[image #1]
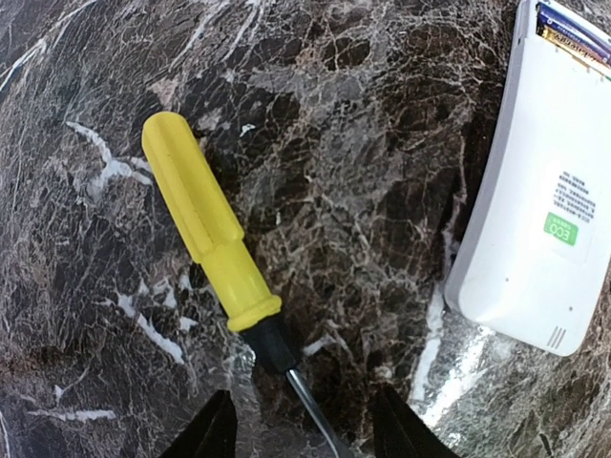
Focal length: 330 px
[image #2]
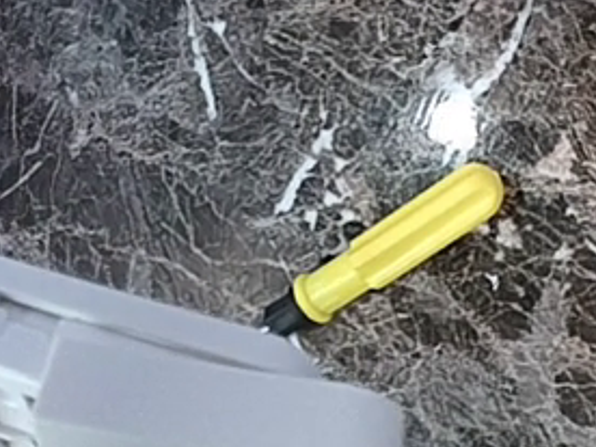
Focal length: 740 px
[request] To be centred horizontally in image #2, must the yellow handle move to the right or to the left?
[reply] Left.
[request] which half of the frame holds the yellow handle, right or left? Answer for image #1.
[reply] Left.
